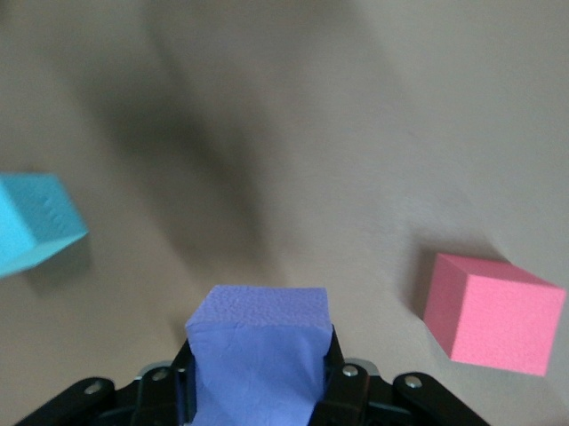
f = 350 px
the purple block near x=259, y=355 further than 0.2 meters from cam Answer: No
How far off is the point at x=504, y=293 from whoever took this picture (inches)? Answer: Approx. 8.4 inches
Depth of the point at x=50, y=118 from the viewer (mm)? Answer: Approx. 293 millimeters
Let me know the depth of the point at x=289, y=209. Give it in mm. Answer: Approx. 281 millimeters
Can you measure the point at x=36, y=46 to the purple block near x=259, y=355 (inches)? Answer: Approx. 12.7 inches
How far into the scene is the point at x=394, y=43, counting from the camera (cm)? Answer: Approx. 25.8 centimeters
